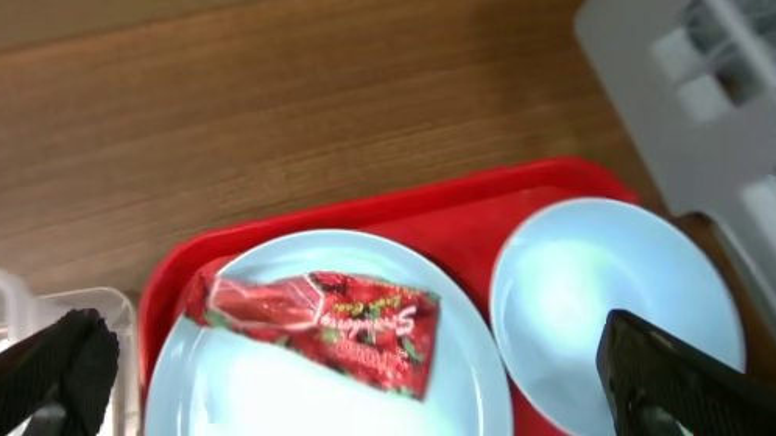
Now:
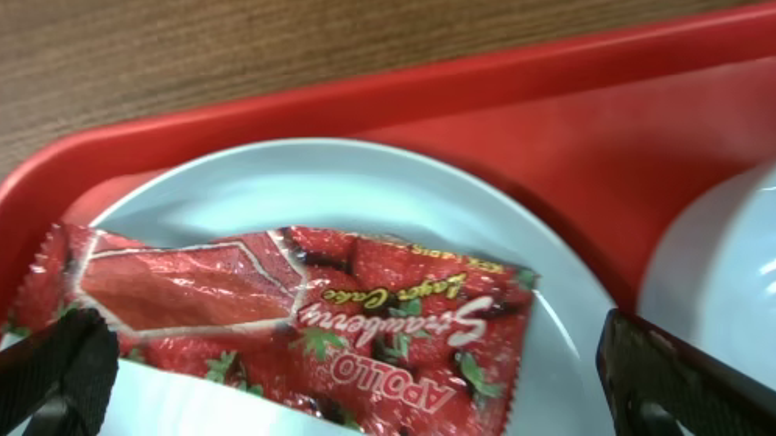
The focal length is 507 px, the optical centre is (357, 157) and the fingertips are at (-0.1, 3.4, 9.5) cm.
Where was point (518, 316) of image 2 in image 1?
[430, 318]
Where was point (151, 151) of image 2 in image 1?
[240, 241]
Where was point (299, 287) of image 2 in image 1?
[320, 302]
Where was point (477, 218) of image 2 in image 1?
[408, 269]
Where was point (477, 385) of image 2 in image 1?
[412, 355]
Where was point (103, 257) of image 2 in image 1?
[222, 290]
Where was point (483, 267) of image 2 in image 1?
[410, 291]
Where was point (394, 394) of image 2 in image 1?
[369, 361]
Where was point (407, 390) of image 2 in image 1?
[376, 359]
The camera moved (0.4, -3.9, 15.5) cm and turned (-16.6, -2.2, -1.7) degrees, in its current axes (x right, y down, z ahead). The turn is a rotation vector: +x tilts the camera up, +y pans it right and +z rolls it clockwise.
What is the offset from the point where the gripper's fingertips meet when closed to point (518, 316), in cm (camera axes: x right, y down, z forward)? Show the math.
Match in image 1: (430, 318)
Lens distortion: small
Without the rotation = (430, 318) rotated by (16.6, 2.2, 1.7) degrees = (444, 169)
Shift in y = 169 - 316 = -147 px
Pixels from centre = 169 - 157 = 12 px
Depth = (focal length * move down - pixels from centre * move ahead) / shift = (507 * (-3.9) - 12 * 15.5) / (-147) = (-1977.3 - 186) / (-147) = -2163.3 / (-147) = 14.7 cm
Right of the camera = (x - centre x) * depth / focal length = (518 - 357) * 14.7 / 507 = 4.7 cm
Down from the camera = (y - centre y) * depth / focal length = (316 - 157) * 14.7 / 507 = 4.6 cm
From the fingertips = (right, down, depth) - fingertips = (4.7, 4.6, 14.7) - (-0.1, 3.4, 9.5) = (4.8, 1.2, 5.2) cm
Between the fingers? no
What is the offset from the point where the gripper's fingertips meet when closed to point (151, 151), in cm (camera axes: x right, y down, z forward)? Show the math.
Match in image 1: (240, 241)
Lens distortion: small
Without the rotation = (240, 241) rotated by (16.6, 2.2, 1.7) degrees = (261, 90)
Shift in x = 261 - 151 = 110 px
Pixels from centre = 261 - 357 = -96 px
Depth = (focal length * move right - pixels from centre * move ahead) / shift = (507 * 0.4 - (-96) * 15.5) / 110 = (202.8 - (-1488)) / 110 = 1690.8 / 110 = 15.4 cm
Right of the camera = (x - centre x) * depth / focal length = (151 - 357) * 15.4 / 507 = -6.3 cm
Down from the camera = (y - centre y) * depth / focal length = (151 - 157) * 15.4 / 507 = -0.2 cm
From the fingertips = (right, down, depth) - fingertips = (-6.3, -0.2, 15.4) - (-0.1, 3.4, 9.5) = (-6.2, -3.6, 5.9) cm
Between the fingers? no
